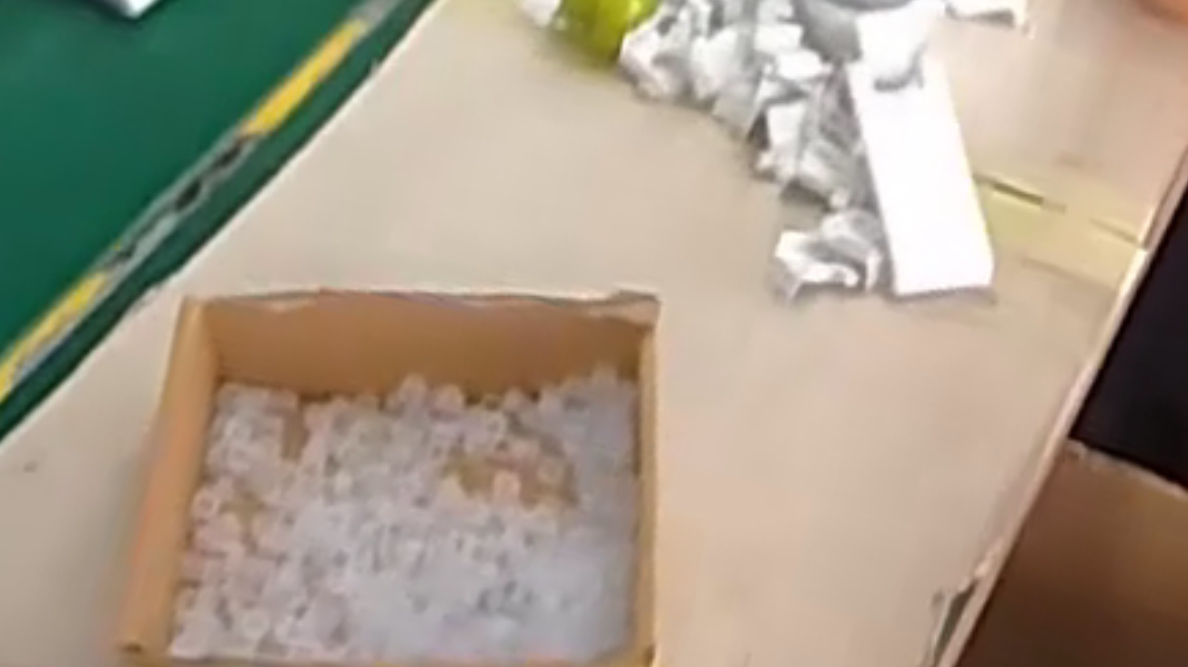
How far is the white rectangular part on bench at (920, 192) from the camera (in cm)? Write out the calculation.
Endpoints: (923, 59), (973, 291)
True size ≈ 9.0 cm
Apparent size = √((973 − 923)² + (291 − 59)²) = 237 px
Focal length ≈ 1880 px
Depth = focal length × true size ÷ apparent size = 1880 × 9.0 ÷ 237 = 71.4 cm
